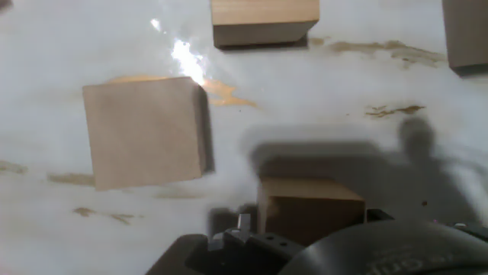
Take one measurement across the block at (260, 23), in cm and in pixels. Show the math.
True span: about 6.0 cm
Endpoints: (213, 23), (316, 23)
Span in the image = 316 - 213 = 103 px
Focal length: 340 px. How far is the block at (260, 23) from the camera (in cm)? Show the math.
Depth = focal length * true span / span in the image = 340 * 6.0 / 103 = 19.8 cm
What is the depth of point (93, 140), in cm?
18.2
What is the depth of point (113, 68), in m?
0.238
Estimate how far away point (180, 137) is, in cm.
18.6
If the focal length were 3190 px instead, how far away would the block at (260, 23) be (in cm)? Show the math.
Depth = focal length * true span / span in the image = 3190 * 6.0 / 103 = 185.8 cm
